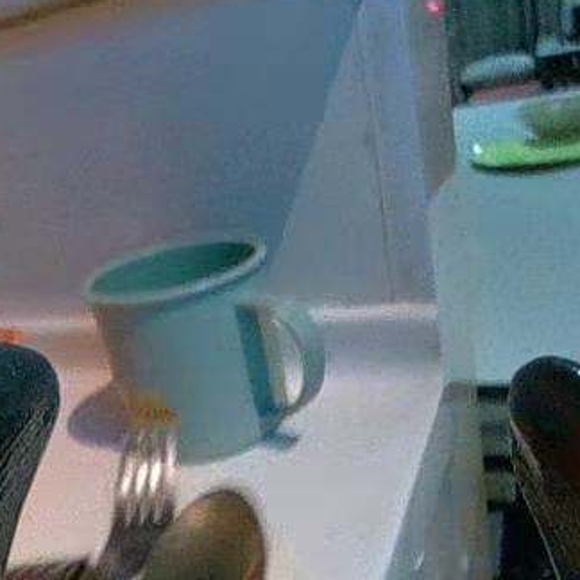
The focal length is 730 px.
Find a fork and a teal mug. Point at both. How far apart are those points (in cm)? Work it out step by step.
Fork: at (122, 520), depth ≈ 28.3 cm
Teal mug: at (196, 339), depth ≈ 29.3 cm
Gap in the image plane ≈ 7.6 cm
Depth gap = 29.3 − 28.3 = 1.0 cm
Straight-line distance = √(gap in the image plane² + depth gap²) = √(7.6² + 1.0²) = 7.7 cm
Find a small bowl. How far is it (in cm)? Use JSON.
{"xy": [566, 111], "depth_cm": 108.0}
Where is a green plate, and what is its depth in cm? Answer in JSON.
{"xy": [548, 149], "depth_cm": 101.3}
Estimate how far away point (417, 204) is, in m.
0.323
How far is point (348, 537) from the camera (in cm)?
25.3
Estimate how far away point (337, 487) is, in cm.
28.0
